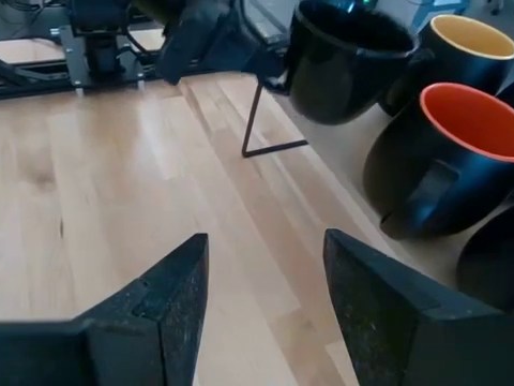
**Question:** Would a gripper starting at the right edge of the image have more or less risk of hitting the handle located at (405, 221) than one at the left edge?
A) more
B) less
**Answer:** A)

**Question:** Which way should the handle located at (405, 221) be pushed to move it toward the middle of the photo, right or left?
A) right
B) left
**Answer:** B)

